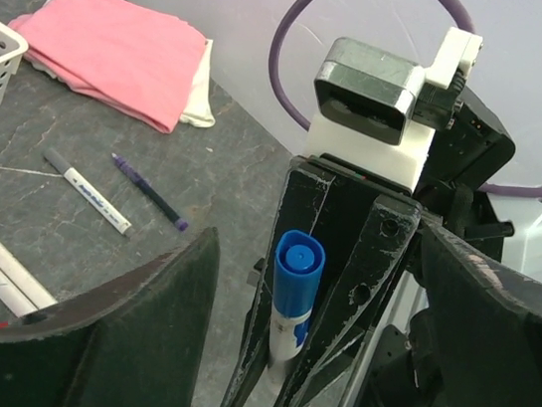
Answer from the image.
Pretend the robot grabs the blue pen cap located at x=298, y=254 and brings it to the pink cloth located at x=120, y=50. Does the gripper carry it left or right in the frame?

Left.

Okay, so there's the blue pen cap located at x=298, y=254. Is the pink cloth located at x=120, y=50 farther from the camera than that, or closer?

Farther.

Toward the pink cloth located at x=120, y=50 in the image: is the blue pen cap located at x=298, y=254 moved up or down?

Up.

